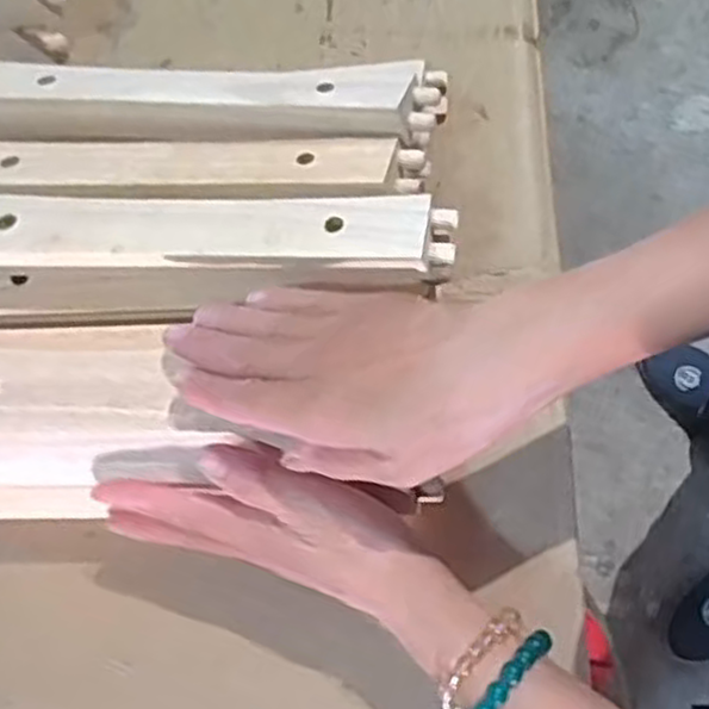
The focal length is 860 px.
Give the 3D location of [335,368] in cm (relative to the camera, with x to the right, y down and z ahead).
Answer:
(-0.6, 0.4, 35.7)

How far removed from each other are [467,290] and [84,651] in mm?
279

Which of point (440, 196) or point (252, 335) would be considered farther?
point (440, 196)

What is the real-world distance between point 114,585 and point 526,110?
14.19 inches

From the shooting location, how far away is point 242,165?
1.487ft

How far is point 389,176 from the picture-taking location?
16.86 inches

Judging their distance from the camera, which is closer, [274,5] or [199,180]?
[199,180]

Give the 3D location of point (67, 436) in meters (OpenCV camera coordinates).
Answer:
(-0.129, 0.035, 0.445)

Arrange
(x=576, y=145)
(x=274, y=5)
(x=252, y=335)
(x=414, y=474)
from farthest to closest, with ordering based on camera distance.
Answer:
(x=576, y=145) > (x=274, y=5) > (x=252, y=335) > (x=414, y=474)

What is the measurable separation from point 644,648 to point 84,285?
3.112ft

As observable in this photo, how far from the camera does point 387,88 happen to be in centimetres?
45.0

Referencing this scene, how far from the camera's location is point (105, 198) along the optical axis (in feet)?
1.486

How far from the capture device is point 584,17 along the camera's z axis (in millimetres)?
1345

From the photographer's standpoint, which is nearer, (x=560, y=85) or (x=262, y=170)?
(x=262, y=170)

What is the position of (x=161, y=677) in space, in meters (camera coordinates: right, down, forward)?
(-0.094, 0.163, 0.499)

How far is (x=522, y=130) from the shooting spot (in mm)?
518

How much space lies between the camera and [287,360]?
0.374m

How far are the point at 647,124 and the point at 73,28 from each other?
3.152 feet

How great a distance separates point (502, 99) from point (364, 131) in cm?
12.1

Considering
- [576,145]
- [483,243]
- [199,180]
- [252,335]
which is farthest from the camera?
[576,145]

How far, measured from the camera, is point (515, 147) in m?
0.517

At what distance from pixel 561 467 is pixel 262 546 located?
169 millimetres

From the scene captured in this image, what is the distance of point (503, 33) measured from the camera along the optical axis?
531 mm
